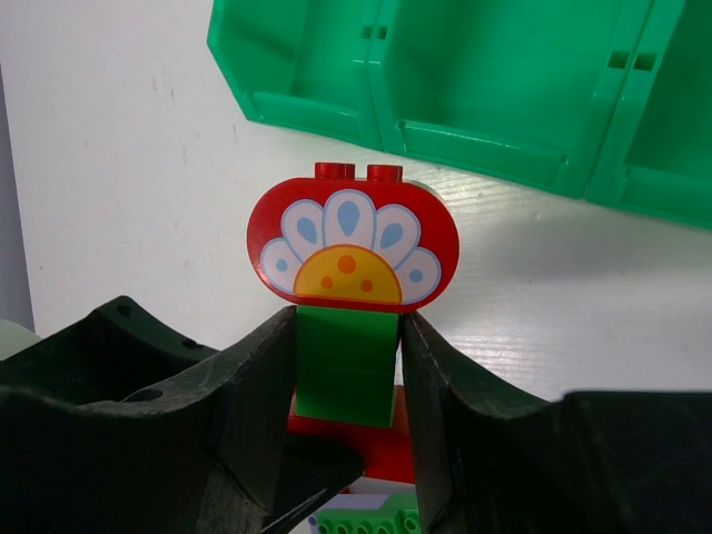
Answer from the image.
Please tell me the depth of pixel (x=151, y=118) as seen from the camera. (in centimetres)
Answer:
41.7
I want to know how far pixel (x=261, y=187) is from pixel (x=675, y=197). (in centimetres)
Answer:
28.2
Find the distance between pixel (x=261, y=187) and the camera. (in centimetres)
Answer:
36.2
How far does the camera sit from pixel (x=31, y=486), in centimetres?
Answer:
3.9
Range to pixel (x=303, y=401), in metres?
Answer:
0.143
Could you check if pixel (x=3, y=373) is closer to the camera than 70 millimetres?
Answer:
No
